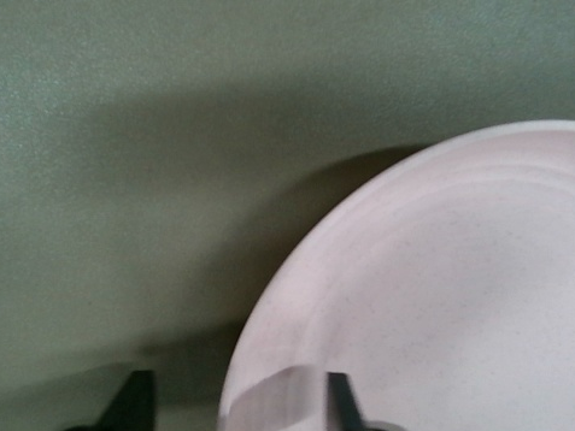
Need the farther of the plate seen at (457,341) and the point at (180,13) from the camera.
the plate seen at (457,341)
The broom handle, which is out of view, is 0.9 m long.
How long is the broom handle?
The broom handle is 0.9 m long.
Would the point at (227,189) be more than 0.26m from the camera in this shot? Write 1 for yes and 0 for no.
0
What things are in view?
A pale pinkish plate, a grey-green surface and dark gripper fingertips.
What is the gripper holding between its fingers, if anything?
Nothing that can be seen.
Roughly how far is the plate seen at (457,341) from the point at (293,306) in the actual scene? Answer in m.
0.068m
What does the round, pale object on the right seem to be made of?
It looks like speckled plastic or ceramic, though it's hard to be sure which.
